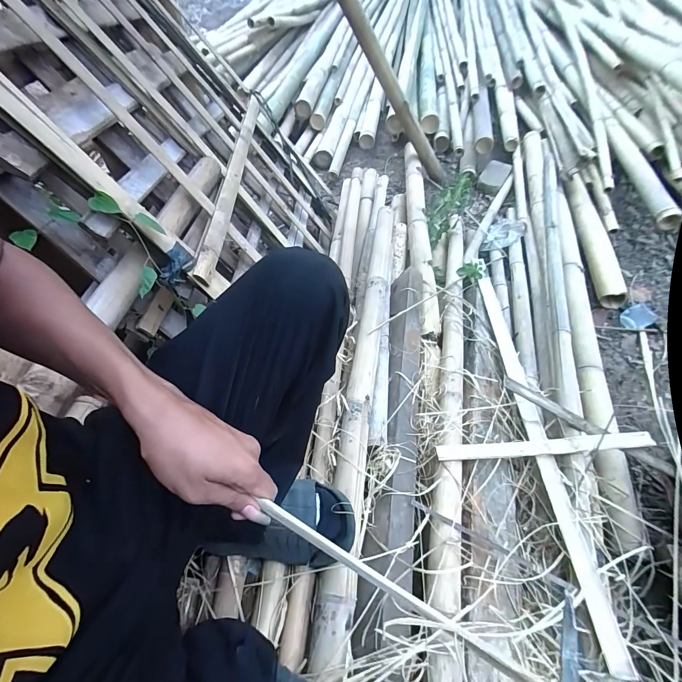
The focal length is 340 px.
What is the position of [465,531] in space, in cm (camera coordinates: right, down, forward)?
(20.1, 30.7, 55.3)

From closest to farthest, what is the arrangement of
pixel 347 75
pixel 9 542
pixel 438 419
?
pixel 9 542 < pixel 438 419 < pixel 347 75

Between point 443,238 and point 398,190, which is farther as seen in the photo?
point 398,190

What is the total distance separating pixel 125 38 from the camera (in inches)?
31.06

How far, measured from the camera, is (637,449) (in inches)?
27.15

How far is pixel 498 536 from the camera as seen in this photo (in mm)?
582

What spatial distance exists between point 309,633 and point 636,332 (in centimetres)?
121.7

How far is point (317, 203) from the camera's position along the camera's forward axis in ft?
4.070

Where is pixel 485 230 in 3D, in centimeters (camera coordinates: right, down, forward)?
(52.7, -40.5, 125.5)

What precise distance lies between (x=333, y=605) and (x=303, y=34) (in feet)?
9.662

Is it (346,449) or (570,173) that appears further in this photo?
(570,173)

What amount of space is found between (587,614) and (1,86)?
1.067m

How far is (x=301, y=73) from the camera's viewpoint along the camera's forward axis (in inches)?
80.20

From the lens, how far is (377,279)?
0.830m

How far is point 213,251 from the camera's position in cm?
63.2

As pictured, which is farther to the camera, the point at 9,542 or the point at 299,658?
the point at 299,658

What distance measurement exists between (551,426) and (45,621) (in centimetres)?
81.3

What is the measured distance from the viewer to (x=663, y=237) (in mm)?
1303

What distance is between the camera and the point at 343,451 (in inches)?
23.61

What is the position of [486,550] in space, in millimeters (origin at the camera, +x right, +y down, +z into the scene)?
(230, 330, 540)

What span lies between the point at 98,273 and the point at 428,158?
4.402 feet

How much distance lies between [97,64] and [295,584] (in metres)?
0.984

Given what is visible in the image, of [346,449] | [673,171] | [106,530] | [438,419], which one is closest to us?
[106,530]
